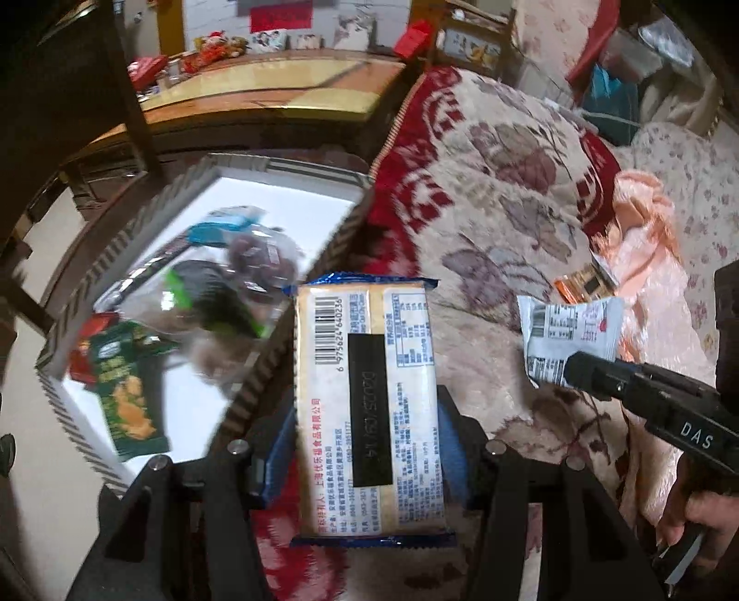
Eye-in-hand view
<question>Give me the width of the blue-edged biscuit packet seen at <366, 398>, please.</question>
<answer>About 5.3 cm across.</answer>
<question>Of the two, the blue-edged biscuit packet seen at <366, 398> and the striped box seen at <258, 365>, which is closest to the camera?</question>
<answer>That would be the blue-edged biscuit packet.</answer>
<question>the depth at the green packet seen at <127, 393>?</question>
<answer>The depth is 14.1 cm.</answer>
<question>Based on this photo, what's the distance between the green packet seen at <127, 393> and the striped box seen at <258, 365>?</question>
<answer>Best guess: 10.8 cm.</answer>
